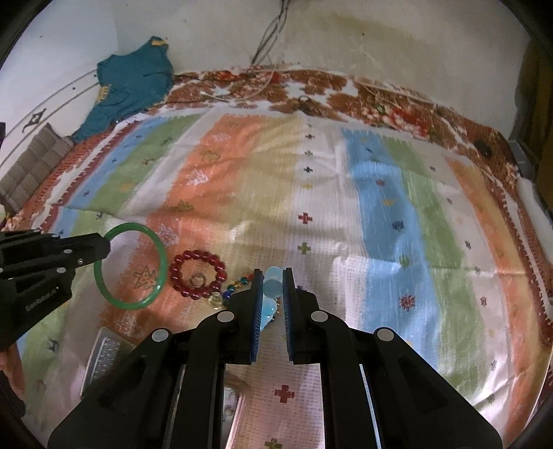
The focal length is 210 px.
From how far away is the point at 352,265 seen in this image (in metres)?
0.24

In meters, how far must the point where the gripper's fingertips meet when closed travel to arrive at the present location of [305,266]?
0.12

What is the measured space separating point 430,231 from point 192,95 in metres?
0.80

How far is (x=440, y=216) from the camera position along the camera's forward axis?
31.5cm

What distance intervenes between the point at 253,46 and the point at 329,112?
47.7cm

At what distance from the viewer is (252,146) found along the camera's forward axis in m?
0.41

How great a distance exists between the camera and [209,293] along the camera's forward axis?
22.6 cm

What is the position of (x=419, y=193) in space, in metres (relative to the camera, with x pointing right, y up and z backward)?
(0.284, 0.064, -0.350)

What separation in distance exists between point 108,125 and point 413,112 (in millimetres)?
1100

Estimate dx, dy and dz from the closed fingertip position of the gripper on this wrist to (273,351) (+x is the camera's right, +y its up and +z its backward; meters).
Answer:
(-0.003, -0.090, -0.058)

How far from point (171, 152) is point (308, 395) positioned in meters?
0.47

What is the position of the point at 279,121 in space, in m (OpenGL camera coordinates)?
(0.009, 0.262, -0.487)

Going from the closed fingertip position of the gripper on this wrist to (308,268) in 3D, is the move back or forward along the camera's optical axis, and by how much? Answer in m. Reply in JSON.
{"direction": "forward", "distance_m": 0.117}

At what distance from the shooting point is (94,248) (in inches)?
4.76

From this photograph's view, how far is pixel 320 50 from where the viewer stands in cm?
60.7

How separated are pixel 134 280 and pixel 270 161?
29.7 centimetres

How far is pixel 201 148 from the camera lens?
0.40 metres

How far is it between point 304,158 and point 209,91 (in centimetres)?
51.5

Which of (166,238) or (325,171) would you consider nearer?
(166,238)

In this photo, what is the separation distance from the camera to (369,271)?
0.788 ft

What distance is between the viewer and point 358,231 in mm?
281

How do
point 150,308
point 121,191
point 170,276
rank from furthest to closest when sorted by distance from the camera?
point 121,191
point 170,276
point 150,308

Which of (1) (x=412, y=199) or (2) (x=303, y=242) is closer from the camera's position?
(2) (x=303, y=242)

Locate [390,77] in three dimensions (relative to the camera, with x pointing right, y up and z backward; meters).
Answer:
(0.463, 0.599, -0.610)

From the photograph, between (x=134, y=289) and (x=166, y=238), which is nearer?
(x=134, y=289)

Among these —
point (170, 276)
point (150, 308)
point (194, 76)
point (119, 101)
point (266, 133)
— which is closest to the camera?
point (150, 308)

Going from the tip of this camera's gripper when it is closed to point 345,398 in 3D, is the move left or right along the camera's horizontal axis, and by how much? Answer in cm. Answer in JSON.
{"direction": "right", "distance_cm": 1.8}
